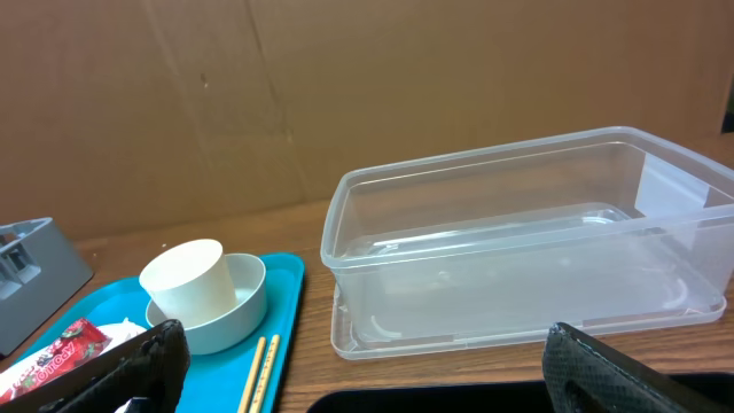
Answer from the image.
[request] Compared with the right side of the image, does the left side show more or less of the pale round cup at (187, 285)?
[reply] more
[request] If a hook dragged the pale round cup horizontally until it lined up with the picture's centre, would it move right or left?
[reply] right
